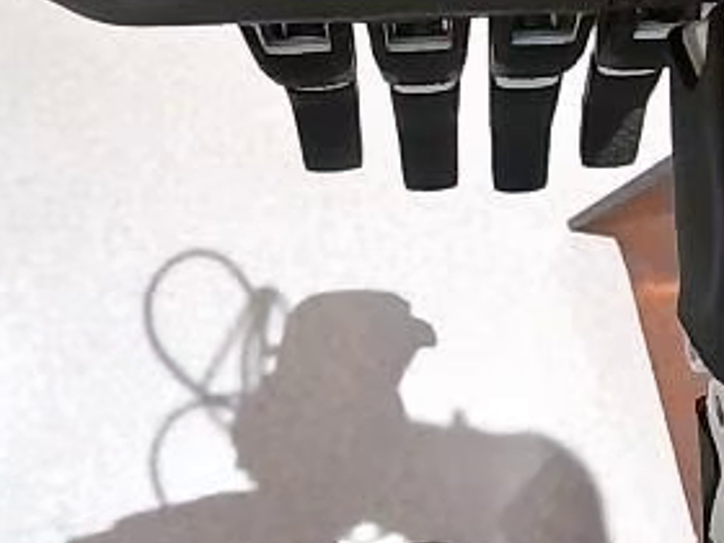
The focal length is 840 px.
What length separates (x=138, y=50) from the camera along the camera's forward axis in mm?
652

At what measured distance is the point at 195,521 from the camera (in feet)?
1.823

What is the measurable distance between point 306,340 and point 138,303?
4.55 inches

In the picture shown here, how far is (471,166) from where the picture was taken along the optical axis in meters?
0.641

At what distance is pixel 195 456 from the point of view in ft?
1.858

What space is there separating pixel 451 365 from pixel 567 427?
3.67 inches

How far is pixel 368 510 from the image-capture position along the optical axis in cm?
55.9

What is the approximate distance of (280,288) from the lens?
602 mm

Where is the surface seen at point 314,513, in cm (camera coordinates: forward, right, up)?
(55.9, -2.9, -15.7)

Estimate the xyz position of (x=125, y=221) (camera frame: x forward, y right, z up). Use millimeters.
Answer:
(613, -164, 36)

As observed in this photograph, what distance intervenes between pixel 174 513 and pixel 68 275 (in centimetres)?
17.6

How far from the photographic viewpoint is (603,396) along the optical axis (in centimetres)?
59.0

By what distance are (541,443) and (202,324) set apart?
0.248 metres

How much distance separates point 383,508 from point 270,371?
0.392ft

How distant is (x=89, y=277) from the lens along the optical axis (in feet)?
1.967

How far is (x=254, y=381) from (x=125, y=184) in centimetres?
17.1

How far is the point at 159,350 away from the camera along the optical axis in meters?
0.586

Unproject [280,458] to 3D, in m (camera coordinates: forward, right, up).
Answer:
(0.567, -0.052, -0.123)
